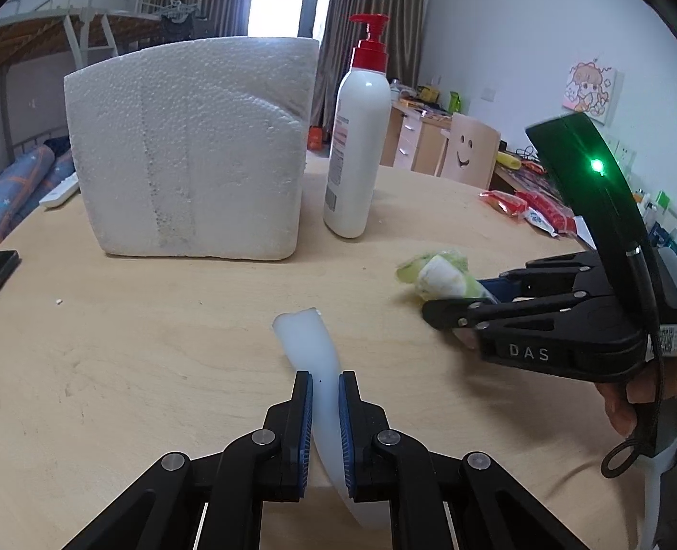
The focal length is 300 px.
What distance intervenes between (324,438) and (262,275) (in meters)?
0.13

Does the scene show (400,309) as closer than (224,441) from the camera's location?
No

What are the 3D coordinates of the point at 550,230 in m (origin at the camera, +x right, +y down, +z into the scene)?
(0.346, -0.082, 0.388)

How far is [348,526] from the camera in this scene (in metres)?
0.09

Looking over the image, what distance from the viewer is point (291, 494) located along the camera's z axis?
62 millimetres

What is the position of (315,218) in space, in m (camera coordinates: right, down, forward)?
(-0.022, -0.055, 0.283)

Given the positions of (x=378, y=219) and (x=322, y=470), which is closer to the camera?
(x=322, y=470)

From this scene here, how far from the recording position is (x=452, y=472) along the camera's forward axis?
0.07 m

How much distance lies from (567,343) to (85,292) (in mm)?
296

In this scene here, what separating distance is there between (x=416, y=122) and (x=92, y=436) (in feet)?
5.74

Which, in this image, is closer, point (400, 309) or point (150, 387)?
point (150, 387)

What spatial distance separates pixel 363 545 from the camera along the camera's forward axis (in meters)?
0.09

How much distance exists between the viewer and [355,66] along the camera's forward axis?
18.8 centimetres

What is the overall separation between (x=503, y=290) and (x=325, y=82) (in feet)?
11.26

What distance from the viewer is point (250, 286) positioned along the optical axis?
199 millimetres

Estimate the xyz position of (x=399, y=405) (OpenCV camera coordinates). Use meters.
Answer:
(0.034, 0.070, 0.146)

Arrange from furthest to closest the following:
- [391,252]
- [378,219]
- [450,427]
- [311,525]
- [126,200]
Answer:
1. [378,219]
2. [391,252]
3. [126,200]
4. [450,427]
5. [311,525]

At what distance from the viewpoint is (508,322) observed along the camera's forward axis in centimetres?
12.1

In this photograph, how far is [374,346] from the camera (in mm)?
175

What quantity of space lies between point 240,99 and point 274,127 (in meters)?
0.03

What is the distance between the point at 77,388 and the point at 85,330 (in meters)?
0.05

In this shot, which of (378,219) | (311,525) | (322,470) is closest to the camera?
(311,525)

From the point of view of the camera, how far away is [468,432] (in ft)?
0.45
